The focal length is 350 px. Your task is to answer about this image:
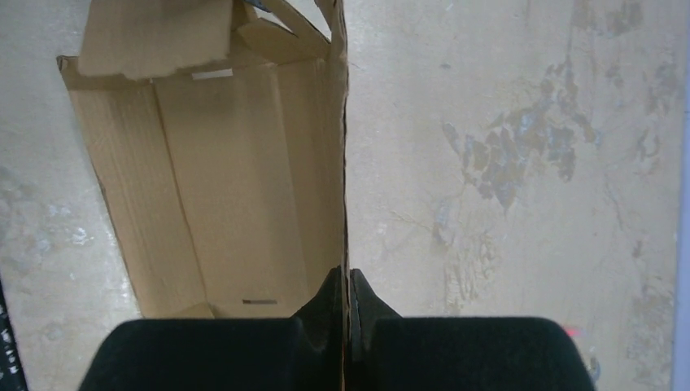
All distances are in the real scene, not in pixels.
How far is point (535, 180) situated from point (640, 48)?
20.2cm

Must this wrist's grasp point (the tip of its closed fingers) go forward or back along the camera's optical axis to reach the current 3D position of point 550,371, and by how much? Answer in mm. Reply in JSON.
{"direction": "back", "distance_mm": 117}

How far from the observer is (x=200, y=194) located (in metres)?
0.263

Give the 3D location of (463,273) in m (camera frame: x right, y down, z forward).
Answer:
(0.115, 0.075, 0.365)

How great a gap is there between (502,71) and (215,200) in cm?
29.5

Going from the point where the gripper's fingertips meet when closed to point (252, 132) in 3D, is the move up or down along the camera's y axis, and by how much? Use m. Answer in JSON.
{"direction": "up", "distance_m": 0.075}

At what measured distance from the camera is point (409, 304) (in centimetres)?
35.0

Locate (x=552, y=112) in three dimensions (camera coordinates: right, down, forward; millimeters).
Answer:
(213, -93, 373)

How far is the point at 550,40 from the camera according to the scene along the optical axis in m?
0.361

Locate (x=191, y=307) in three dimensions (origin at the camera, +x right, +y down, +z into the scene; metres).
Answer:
(-0.127, 0.085, 0.279)

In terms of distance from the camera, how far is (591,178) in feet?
1.313

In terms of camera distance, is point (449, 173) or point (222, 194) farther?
point (449, 173)

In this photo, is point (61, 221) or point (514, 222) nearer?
point (61, 221)

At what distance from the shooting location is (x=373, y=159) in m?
0.321

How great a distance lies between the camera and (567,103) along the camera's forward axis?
377mm

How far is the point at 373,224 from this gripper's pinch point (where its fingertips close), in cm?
18.2

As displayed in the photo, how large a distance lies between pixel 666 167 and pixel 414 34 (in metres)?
0.372

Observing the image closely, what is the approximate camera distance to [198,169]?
259mm

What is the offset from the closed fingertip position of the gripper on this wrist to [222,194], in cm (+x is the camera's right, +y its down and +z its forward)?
(-9.5, -3.1, 11.6)

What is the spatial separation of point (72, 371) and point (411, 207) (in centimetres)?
30.9

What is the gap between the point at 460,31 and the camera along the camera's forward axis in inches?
13.01

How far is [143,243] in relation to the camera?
0.260m

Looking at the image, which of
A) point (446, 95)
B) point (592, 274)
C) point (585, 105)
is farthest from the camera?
point (592, 274)

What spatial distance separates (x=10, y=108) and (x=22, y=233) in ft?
0.287

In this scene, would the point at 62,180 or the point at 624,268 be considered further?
the point at 624,268

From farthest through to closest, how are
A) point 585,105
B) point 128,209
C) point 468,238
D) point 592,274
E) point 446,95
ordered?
1. point 592,274
2. point 585,105
3. point 468,238
4. point 446,95
5. point 128,209

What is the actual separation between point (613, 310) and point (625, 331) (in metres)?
0.041
